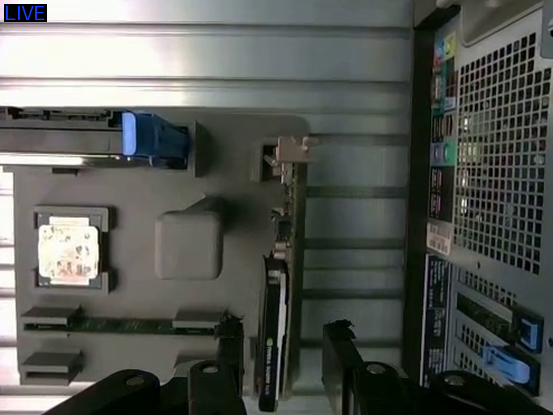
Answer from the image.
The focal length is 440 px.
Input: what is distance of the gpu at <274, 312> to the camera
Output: 0.258 metres
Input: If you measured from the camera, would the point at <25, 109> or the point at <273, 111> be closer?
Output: the point at <25, 109>
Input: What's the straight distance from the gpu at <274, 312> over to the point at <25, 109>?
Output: 0.166 metres
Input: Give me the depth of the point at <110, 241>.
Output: 0.323 metres
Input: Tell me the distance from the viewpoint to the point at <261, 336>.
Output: 0.262 metres
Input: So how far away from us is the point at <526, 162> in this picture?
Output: 0.212 metres
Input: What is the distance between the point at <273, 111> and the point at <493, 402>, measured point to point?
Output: 0.262 metres
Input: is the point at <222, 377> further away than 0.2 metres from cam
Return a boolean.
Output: false
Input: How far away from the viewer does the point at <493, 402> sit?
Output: 0.093 metres
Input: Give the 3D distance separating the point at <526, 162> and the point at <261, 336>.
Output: 0.169 metres
